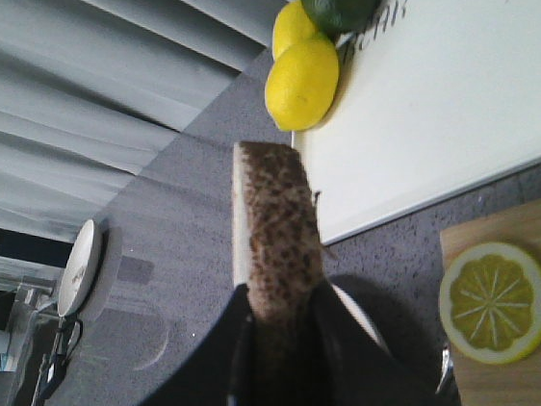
Is point x=377, y=54 nearer to the point the photo was taken from than point x=6, y=38? Yes or no?
Answer: Yes
How far do you reckon point x=224, y=60 is from point x=240, y=329?
Answer: 61.3 centimetres
Of point x=108, y=324 and point x=224, y=60, which sits deeper in the scene?
Answer: Point x=108, y=324
Looking at this photo, is point x=151, y=17 or point x=240, y=329 farther from where the picture was taken?
Answer: Point x=151, y=17
How far is point x=64, y=360 from me, looking through this camera?
Answer: 97.6 centimetres
If I drew a straight line from point x=377, y=54 to point x=108, y=324, how long would it be?
Answer: 64.4 centimetres
